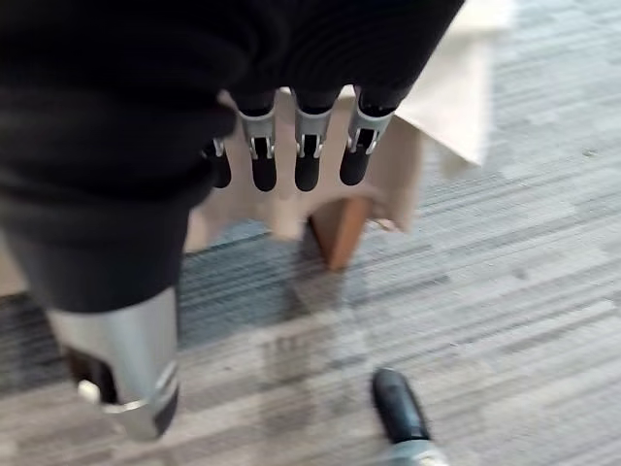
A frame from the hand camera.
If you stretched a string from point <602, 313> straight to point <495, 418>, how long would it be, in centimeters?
around 34 cm
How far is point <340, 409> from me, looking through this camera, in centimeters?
around 58 cm
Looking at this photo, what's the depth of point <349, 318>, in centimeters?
around 64 cm
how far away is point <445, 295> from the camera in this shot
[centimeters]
around 66 cm
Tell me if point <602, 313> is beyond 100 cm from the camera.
no
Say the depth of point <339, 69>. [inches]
around 3 in
